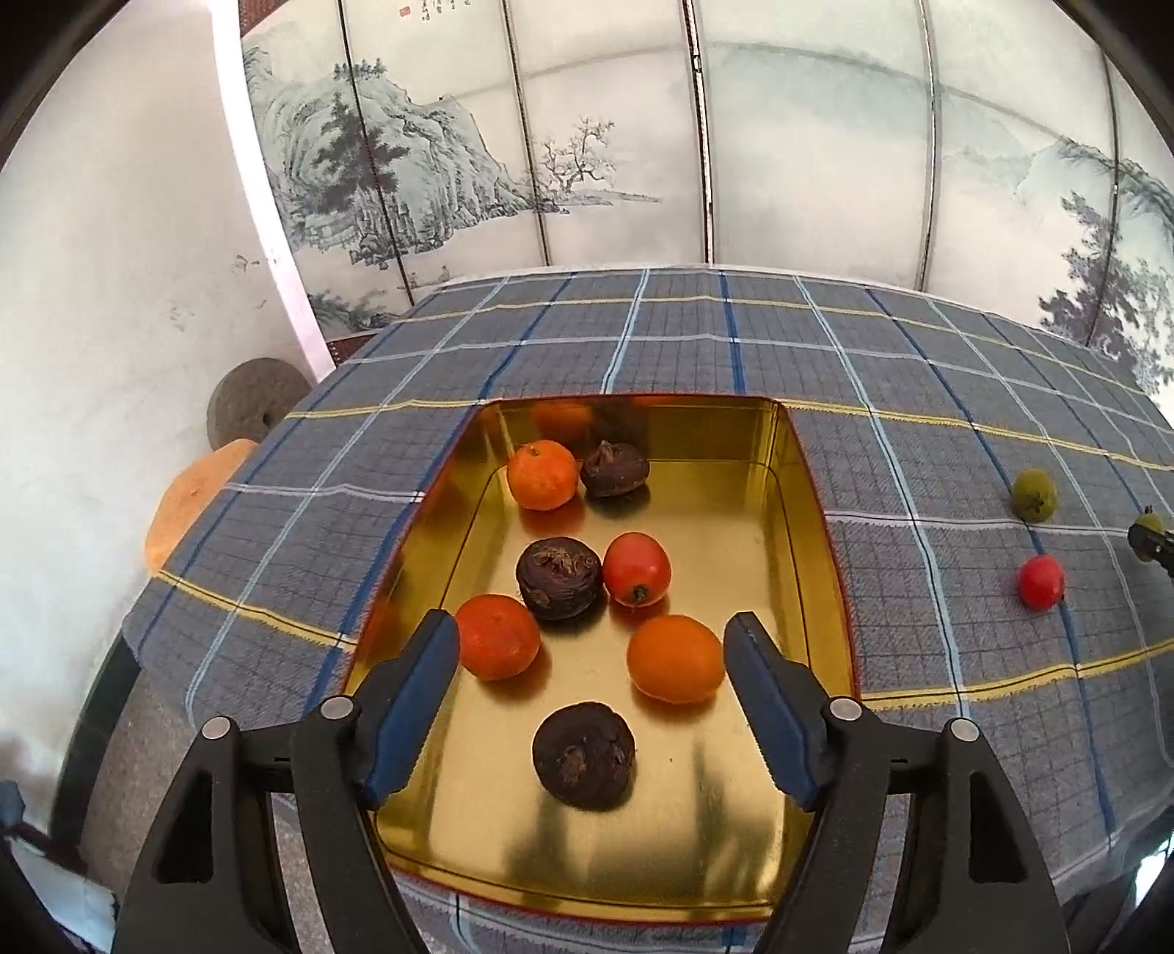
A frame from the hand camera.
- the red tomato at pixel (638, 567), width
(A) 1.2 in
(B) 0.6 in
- A
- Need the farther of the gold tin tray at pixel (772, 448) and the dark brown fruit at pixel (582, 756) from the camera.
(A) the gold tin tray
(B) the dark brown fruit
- A
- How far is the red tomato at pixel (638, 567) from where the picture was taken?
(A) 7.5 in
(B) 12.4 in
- A
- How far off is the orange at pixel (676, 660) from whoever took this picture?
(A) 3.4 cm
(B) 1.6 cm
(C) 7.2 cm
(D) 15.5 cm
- D
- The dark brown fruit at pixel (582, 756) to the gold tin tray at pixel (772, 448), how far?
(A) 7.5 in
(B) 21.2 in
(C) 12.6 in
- A
